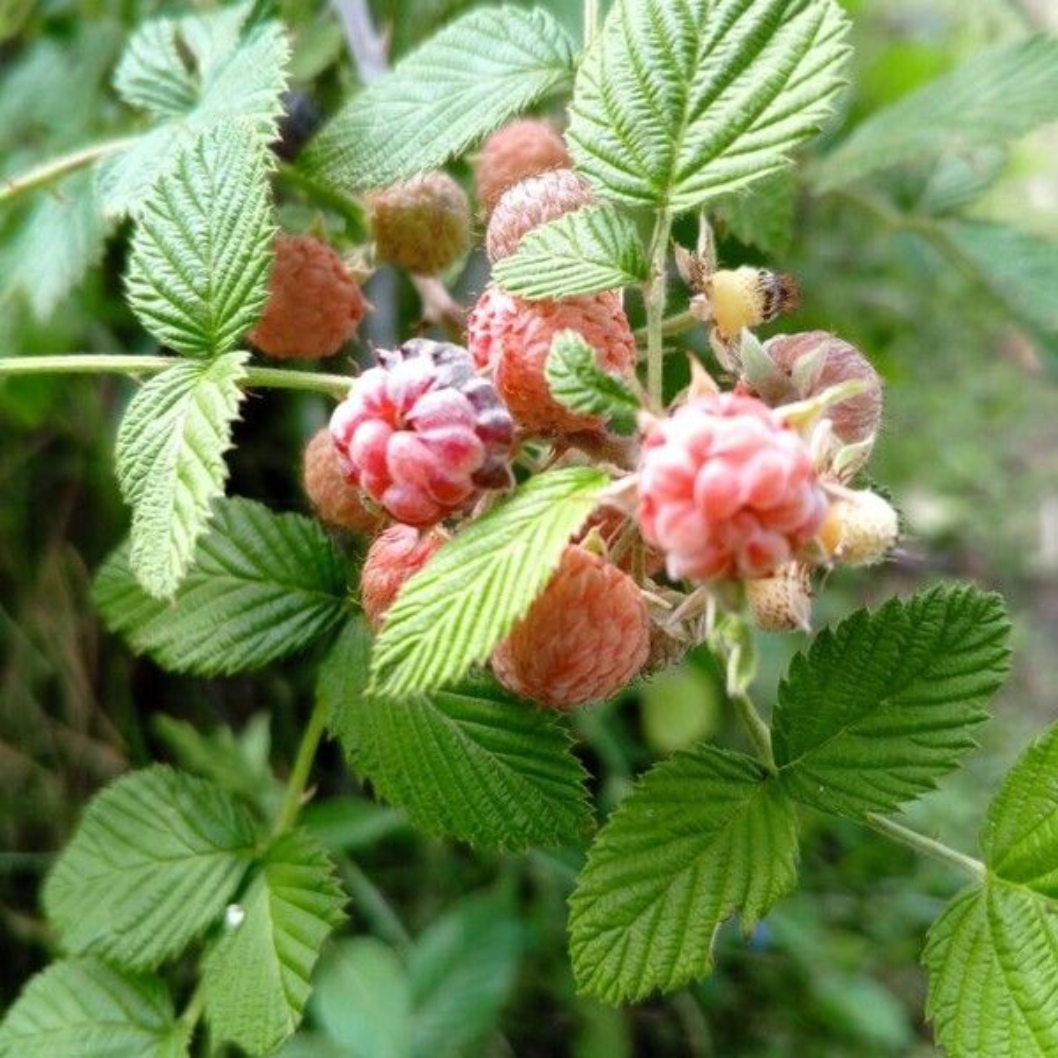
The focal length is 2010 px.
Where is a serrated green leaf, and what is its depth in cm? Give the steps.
Pixel: (455, 753)
Opposite edges: (321, 683), (586, 824)
Size in the image = sqrt((586 - 321)^2 + (824 - 683)^2) = 300 px
Real size ≈ 2.8 cm
Depth = focal length * real size / size in the image = 2010 * 2.8 / 300 = 18.8 cm
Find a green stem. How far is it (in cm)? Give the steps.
Pixel: (656, 305)
Opposite edges: (655, 402), (662, 210)
Size in the image = sqrt((662 - 655)^2 + (402 - 210)^2) = 192 px
Real size ≈ 1.6 cm
Depth = focal length * real size / size in the image = 2010 * 1.6 / 192 = 16.8 cm
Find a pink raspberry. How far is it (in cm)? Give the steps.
Pixel: (727, 489)
Opposite edges: (672, 415), (782, 563)
Size in the image = sqrt((782 - 672)^2 + (563 - 415)^2) = 184 px
Real size ≈ 1.3 cm
Depth = focal length * real size / size in the image = 2010 * 1.3 / 184 = 14.2 cm
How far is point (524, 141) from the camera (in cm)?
21.3
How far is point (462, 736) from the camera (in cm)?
18.8
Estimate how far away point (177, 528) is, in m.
0.166
